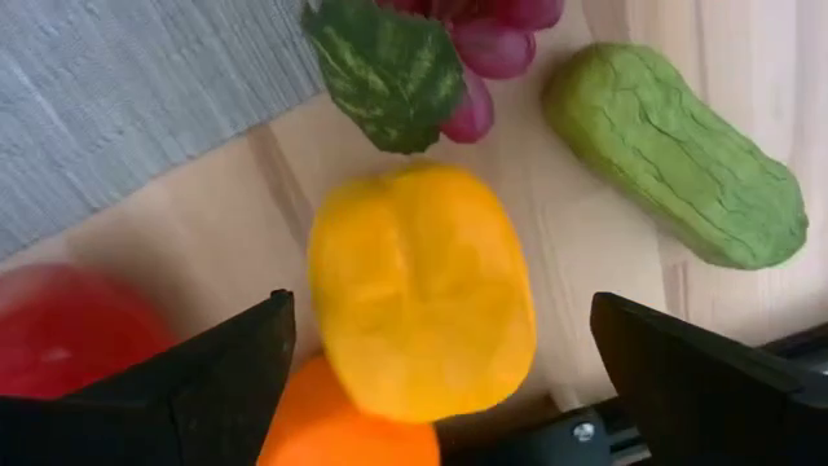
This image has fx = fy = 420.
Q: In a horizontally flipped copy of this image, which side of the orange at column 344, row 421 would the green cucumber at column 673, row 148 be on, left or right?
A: left
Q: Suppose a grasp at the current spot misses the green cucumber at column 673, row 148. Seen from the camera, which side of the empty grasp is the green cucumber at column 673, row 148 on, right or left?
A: right
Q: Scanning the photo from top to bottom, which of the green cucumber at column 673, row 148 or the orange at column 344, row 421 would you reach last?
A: the orange
